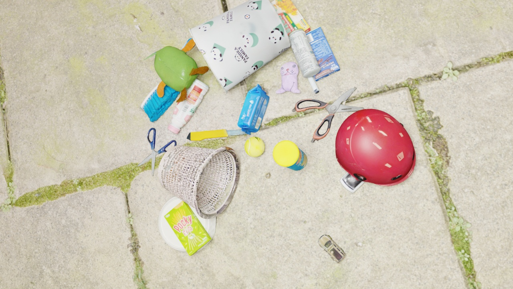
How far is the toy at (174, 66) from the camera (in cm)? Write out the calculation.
Opposite edges: (157, 95), (208, 67)
Actual span parallel to the image plane ≈ 19.0 cm
Apparent span = √((208 − 157)² + (95 − 67)²) = 58 px
Focal length ≈ 370 px
Depth = focal length × actual span ÷ apparent span = 370 × 19.0 ÷ 58 = 121.2 cm
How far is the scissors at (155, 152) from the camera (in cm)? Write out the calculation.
Opposite edges: (173, 140), (153, 175)
Actual span parallel to the image plane ≈ 14.4 cm
Apparent span = √((173 − 153)² + (175 − 140)²) = 40 px
Depth = focal length × actual span ÷ apparent span = 370 × 14.4 ÷ 40 = 133.2 cm
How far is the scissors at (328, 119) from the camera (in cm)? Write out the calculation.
Opposite edges: (311, 141), (363, 108)
Actual span parallel to the image plane ≈ 19.4 cm
Apparent span = √((363 − 311)² + (141 − 108)²) = 62 px
Depth = focal length × actual span ÷ apparent span = 370 × 19.4 ÷ 62 = 115.8 cm
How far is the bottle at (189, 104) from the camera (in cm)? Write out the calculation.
Opposite edges: (202, 82), (170, 131)
Actual span parallel to the image plane ≈ 20.0 cm
Apparent span = √((202 − 170)² + (131 − 82)²) = 59 px
Depth = focal length × actual span ÷ apparent span = 370 × 20.0 ÷ 59 = 125.4 cm
